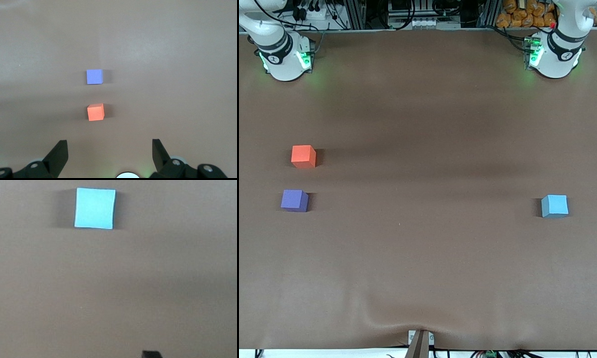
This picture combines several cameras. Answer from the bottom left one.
**Question:** Tell me the distance between the camera and the blue block @ (95, 208).
A) 544 mm B) 252 mm C) 370 mm D) 172 mm
**Answer:** A

**Question:** What is the depth value of pixel (5, 267)?
A) 603 mm B) 403 mm C) 903 mm D) 269 mm
**Answer:** A

**Question:** I need the actual distance from pixel (21, 349) to the blue block @ (95, 208), not the on-screen one.
A) 1030 mm B) 295 mm C) 551 mm D) 1923 mm
**Answer:** B

**Question:** What's the spatial distance between pixel (45, 313) and pixel (5, 267)?
A) 111 mm B) 53 mm
**Answer:** A

**Question:** Distance, pixel (123, 283) to pixel (171, 280)?
A) 870 mm B) 182 mm C) 83 mm D) 398 mm
**Answer:** C

**Question:** If you stretched a string from pixel (122, 340) straight to pixel (5, 221), how long would it be?
A) 67 mm B) 299 mm C) 141 mm D) 634 mm
**Answer:** B

**Question:** Depth estimate for pixel (171, 280), please.
A) 1834 mm B) 1296 mm C) 916 mm D) 647 mm
**Answer:** D

**Question:** Could you check if pixel (5, 221) is closer to the camera than 1000 mm?
A) No B) Yes
**Answer:** B

